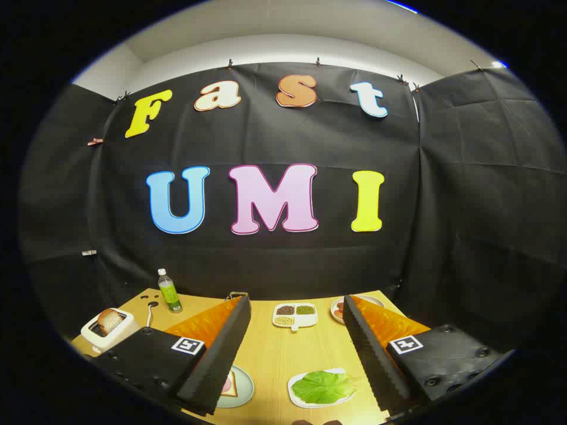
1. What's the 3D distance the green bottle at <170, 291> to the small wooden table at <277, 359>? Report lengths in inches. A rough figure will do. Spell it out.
nineteen inches
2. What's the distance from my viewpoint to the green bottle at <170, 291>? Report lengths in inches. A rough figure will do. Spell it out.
twenty-four inches
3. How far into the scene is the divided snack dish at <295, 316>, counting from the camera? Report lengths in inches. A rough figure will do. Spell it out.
twenty-four inches
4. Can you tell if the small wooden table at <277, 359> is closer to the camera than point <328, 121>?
yep
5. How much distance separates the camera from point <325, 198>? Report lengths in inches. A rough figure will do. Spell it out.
thirty-two inches
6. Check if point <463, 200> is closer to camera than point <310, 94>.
yep
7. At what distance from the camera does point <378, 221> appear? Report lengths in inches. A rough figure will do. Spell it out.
thirty-three inches
